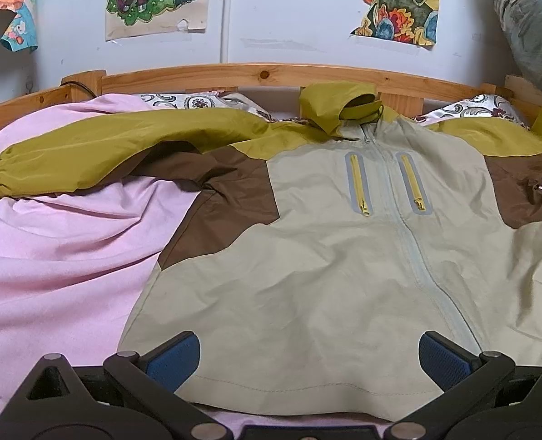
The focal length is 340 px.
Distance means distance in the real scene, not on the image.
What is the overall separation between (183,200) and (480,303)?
0.393 meters

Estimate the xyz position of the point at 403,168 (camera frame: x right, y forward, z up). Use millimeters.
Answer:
(224, 549, 91)

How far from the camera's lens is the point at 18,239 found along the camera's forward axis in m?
0.243

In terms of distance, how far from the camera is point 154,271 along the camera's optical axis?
0.308 metres

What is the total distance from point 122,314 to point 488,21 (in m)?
1.068

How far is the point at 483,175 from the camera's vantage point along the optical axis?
0.487 metres

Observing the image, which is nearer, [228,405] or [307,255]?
[228,405]

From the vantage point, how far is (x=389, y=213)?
18.55 inches

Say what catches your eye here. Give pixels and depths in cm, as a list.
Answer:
- large hooded jacket (351, 266): 33.8 cm
- pink sheet (33, 266): 23.1 cm
- hem (307, 393): 19.2 cm

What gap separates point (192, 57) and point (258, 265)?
2.024 feet

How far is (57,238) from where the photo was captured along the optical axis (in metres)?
0.274

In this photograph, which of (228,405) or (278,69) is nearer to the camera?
(228,405)

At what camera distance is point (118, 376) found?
7.7 cm

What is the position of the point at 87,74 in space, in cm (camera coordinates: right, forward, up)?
(-42.8, 65.0, 33.9)

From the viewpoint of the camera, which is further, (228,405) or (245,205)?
(245,205)

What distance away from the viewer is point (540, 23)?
447mm

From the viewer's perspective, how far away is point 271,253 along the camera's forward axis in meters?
0.361

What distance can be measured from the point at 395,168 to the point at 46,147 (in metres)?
0.527
